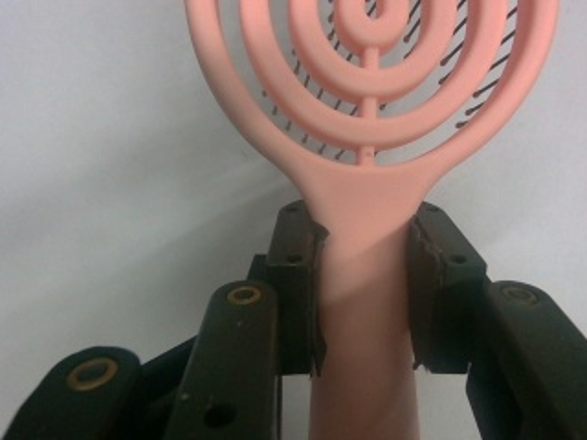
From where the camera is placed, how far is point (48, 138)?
0.156 meters

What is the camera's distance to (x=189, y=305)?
0.469 ft

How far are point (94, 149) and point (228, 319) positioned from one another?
0.384ft

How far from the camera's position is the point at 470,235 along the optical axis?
14.4 cm

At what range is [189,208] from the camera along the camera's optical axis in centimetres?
14.9

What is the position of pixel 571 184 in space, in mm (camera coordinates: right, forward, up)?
(107, 146, 14)

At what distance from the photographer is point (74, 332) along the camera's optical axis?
0.142 m

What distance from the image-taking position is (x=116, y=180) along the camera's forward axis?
0.152 meters

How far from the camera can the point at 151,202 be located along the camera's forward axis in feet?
0.492

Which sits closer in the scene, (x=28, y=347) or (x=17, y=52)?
(x=28, y=347)

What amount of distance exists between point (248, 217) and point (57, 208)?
70 millimetres

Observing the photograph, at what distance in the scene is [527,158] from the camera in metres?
0.148

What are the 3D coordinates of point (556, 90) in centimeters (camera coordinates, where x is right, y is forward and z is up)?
(10.6, 15.3, 5.2)

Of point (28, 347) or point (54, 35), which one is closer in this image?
point (28, 347)

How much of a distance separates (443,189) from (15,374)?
16.4 cm

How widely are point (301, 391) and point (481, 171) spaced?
10.4 centimetres

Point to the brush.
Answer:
[373, 118]
